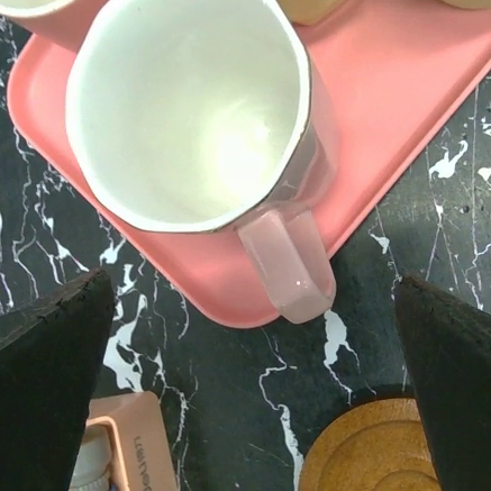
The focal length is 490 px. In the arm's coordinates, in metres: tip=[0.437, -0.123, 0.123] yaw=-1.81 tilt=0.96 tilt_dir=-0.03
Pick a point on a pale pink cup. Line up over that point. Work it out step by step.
Pale pink cup: pixel (185, 98)
Spot straight below the gripper: (257, 282)
Error right in the image ≈ -0.034 m
Error up in the image ≈ 0.068 m
Image right, in the arm's axes = (cos(yaw), sin(yaw)) = (cos(-1.81), sin(-1.81)) = (-0.237, -0.972)
Image up, in the arm's axes = (-sin(yaw), cos(yaw)) = (0.972, -0.237)
Move = error right * image right + error up * image up = -0.034 * (-0.237, -0.972) + 0.068 * (0.972, -0.237) = (0.074, 0.017) m
New position = tip + move = (0.437, -0.123) + (0.074, 0.017) = (0.511, -0.106) m
Distance to move = sqrt(0.074^2 + 0.017^2) = 0.076 m
Lined up already (within 0.02 m)? 0.076 >= 0.02, so no
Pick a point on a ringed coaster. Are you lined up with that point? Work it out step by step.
Ringed coaster: pixel (365, 457)
Spot straight below the gripper: (257, 282)
Error right in the image ≈ 0.027 m
Error up in the image ≈ -0.089 m
Image right, in the arm's axes = (cos(yaw), sin(yaw)) = (cos(-1.81), sin(-1.81)) = (-0.237, -0.972)
Image up, in the arm's axes = (-sin(yaw), cos(yaw)) = (0.972, -0.237)
Move = error right * image right + error up * image up = 0.027 * (-0.237, -0.972) + (-0.089) * (0.972, -0.237) = (-0.093, -0.005) m
New position = tip + move = (0.437, -0.123) + (-0.093, -0.005) = (0.344, -0.128) m
Distance to move = sqrt((-0.093)^2 + (-0.005)^2) = 0.093 m
Lined up (within 0.02 m)? 0.093 >= 0.02, so no
